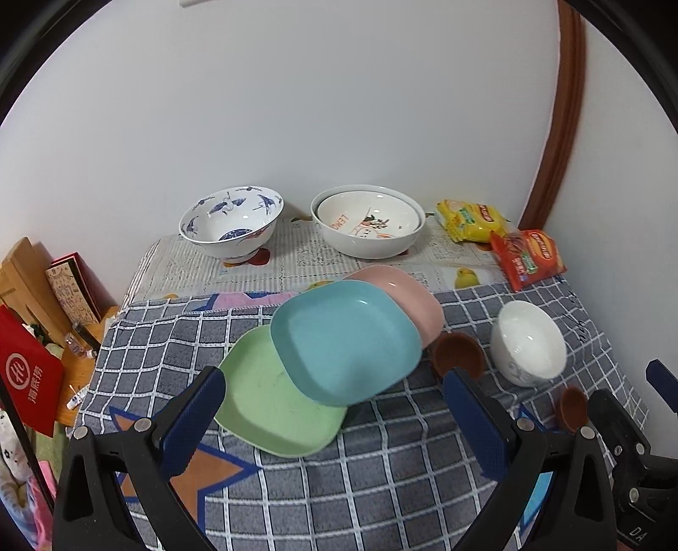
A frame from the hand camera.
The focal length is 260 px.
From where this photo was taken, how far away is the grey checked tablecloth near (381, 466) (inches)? I'd estimate 8.6 inches.
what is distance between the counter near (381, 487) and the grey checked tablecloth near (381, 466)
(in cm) roughly 2.3 centimeters
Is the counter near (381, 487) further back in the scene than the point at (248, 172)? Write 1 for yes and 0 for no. 0
